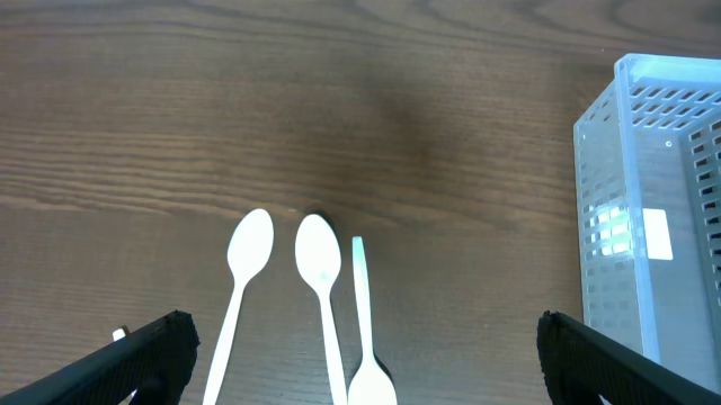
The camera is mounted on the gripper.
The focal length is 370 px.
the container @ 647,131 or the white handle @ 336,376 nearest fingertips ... white handle
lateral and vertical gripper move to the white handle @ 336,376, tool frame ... left 2.1 cm; down 18.2 cm
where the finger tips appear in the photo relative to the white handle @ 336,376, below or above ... above
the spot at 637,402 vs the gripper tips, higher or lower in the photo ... lower
